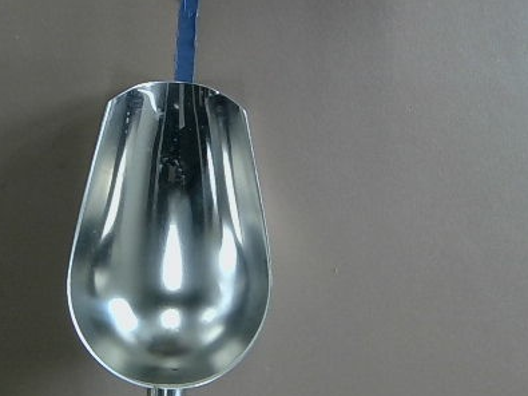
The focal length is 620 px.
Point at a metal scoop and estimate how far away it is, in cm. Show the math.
Pixel: (170, 257)
Edge pixels: (68, 269), (269, 269)
Apparent size = 269 − 68 = 201 px
True size ≈ 9.9 cm
Depth = focal length × true size ÷ apparent size = 620 × 9.9 ÷ 201 = 30.5 cm
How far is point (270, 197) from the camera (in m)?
0.330
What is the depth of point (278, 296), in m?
0.333
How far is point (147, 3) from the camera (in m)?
0.323
